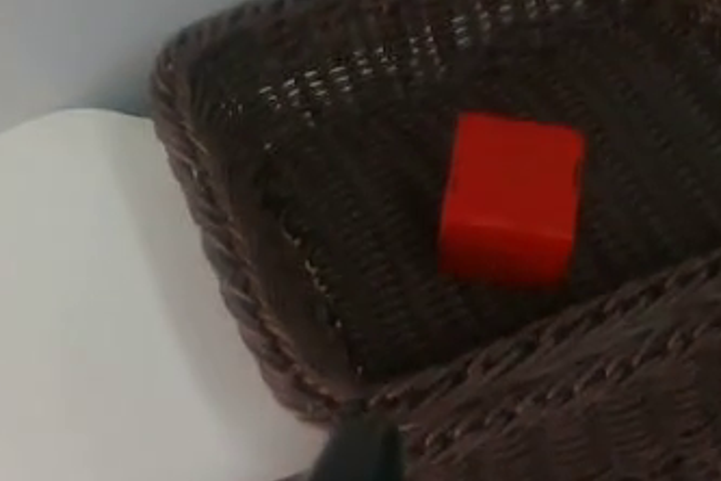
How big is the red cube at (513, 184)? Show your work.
True span ≈ 6.4 cm
Opposite edges: (499, 282), (523, 121)
Apparent span = √((523 - 499)² + (282 - 121)²) = 163 px
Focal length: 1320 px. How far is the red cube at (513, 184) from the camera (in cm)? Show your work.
Depth = focal length · true span / apparent span = 1320 · 6.4 / 163 = 51.8 cm
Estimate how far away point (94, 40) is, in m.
0.57
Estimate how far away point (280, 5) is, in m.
0.55
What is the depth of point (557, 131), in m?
0.51
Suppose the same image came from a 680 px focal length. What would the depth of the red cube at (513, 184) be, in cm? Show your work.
Depth = focal length · true span / apparent span = 680 · 6.4 / 163 = 26.7 cm
